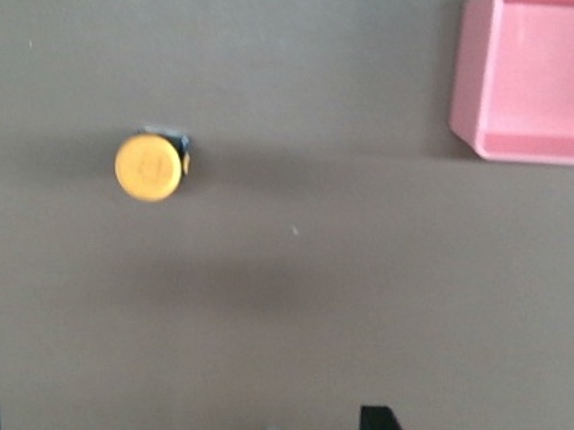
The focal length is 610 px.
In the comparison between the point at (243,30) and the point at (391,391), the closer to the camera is the point at (243,30).
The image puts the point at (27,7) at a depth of 0.399 meters.
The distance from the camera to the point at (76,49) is 0.409 meters.
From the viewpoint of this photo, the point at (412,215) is 0.459 meters away.
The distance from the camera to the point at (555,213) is 0.468 meters.
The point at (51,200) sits 0.433 meters from the camera.
